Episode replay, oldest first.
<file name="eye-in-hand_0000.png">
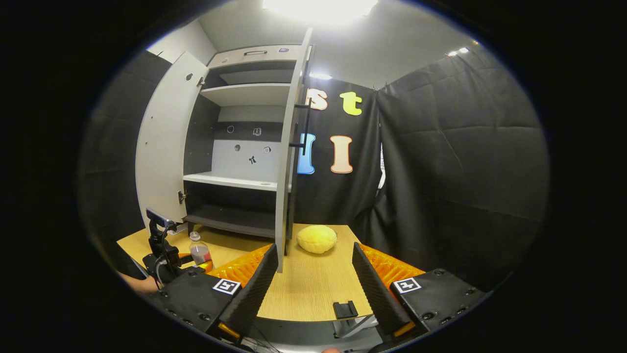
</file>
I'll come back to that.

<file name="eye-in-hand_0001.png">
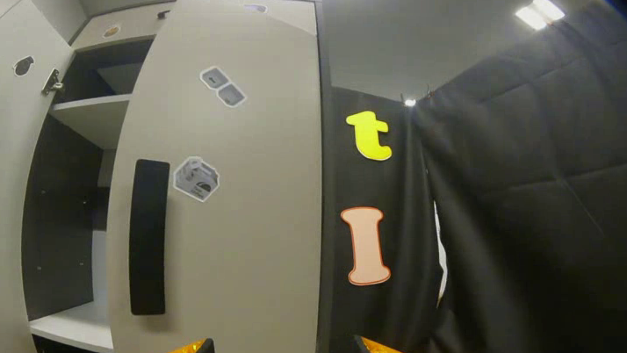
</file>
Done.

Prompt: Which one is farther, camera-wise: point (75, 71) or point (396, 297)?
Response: Point (396, 297).

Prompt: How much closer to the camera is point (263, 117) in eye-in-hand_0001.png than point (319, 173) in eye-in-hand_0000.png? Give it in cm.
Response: 74.1 centimeters.

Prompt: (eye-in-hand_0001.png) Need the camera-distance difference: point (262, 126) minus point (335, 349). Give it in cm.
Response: -44.6 centimeters.

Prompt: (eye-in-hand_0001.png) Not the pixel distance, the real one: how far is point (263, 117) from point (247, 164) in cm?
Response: 7.2 centimeters.

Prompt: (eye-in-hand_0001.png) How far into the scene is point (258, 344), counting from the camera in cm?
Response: 26.1 centimeters.

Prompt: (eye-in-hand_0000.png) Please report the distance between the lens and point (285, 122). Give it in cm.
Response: 28.4 centimeters.

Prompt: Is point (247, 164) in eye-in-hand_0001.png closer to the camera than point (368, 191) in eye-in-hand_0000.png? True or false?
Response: True.

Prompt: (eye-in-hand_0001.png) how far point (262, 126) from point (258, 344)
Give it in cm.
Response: 29.3 centimeters.

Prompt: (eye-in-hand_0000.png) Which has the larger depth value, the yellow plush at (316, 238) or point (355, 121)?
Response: Point (355, 121).

